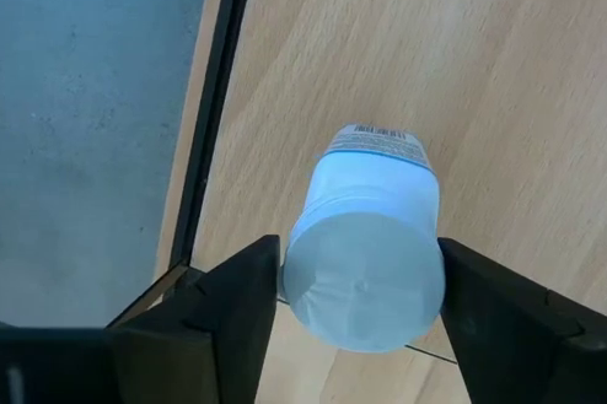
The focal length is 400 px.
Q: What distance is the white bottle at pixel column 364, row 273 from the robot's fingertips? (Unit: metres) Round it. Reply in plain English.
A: My estimate: 0.02 meters.
